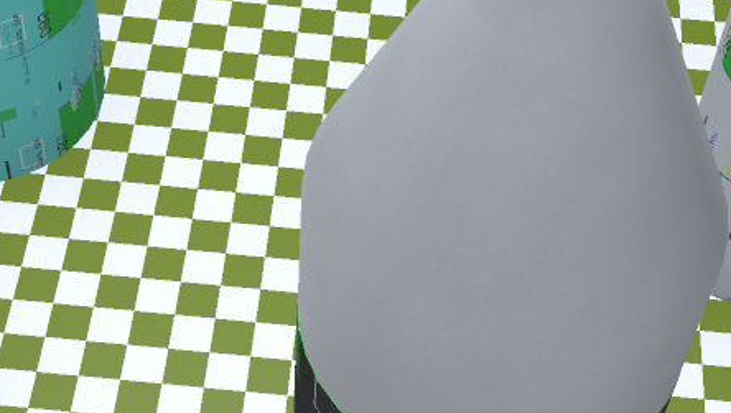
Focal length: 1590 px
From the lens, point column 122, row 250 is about fifty centimetres away.
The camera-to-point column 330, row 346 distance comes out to twenty-nine centimetres.
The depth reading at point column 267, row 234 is fifty-one centimetres.
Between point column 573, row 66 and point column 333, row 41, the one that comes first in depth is point column 573, row 66.
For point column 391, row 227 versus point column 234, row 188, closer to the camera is point column 391, row 227.
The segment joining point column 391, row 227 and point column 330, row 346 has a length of four centimetres.
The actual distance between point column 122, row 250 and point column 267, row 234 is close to five centimetres.
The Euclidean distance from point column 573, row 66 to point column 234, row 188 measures twenty-nine centimetres.
